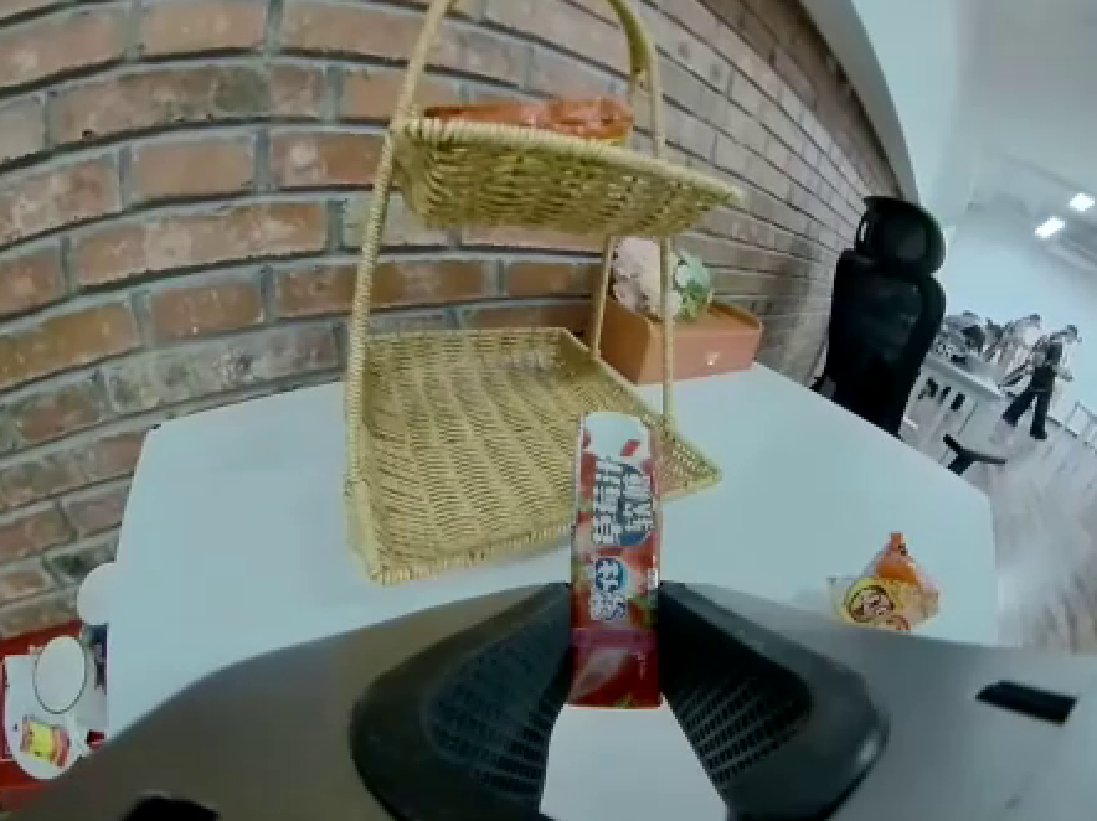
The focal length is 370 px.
**Question:** Would you mind estimating how wide the long red snack stick packet at (616, 554) is?
**Answer:** approx. 2.5 centimetres

**Question:** Which of the two, the long red snack stick packet at (616, 554) or the orange snack bag at (889, 589), is further from the camera?
**Answer:** the orange snack bag

